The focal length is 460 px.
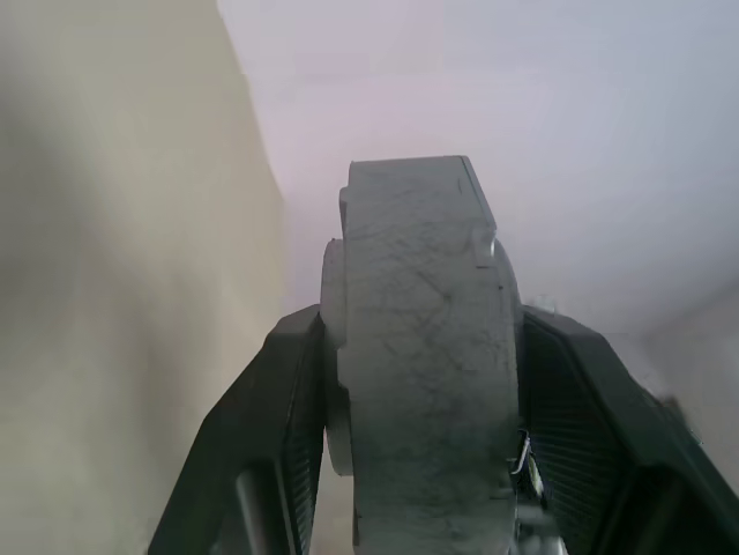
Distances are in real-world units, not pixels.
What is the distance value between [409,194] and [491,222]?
0.061 feet

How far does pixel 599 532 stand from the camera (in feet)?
0.202

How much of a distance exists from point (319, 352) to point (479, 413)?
1.18 inches

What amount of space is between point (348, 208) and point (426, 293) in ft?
0.087

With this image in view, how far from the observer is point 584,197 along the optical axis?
2.624 feet

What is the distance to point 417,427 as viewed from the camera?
7.2 cm

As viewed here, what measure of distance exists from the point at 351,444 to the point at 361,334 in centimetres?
1.8

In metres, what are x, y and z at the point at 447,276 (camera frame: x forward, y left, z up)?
(0.081, -0.014, 0.000)

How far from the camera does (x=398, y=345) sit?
0.245 ft

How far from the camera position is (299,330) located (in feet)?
0.266

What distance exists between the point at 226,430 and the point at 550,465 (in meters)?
0.052

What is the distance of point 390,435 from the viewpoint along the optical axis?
7.3 centimetres

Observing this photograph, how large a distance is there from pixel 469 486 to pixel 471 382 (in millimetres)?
18

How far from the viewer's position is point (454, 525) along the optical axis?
0.076 metres

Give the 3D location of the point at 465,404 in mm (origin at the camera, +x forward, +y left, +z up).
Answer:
(72, -15, -20)

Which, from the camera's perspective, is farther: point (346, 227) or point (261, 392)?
point (346, 227)

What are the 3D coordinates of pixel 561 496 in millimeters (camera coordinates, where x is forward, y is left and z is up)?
(70, -30, -34)

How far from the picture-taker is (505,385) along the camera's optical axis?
73 mm

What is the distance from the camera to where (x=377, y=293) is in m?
0.079
